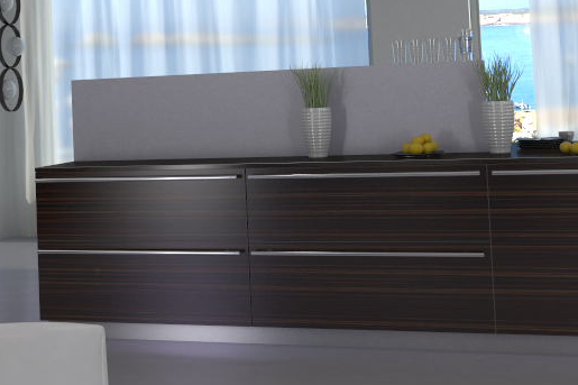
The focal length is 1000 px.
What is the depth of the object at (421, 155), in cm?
472.1
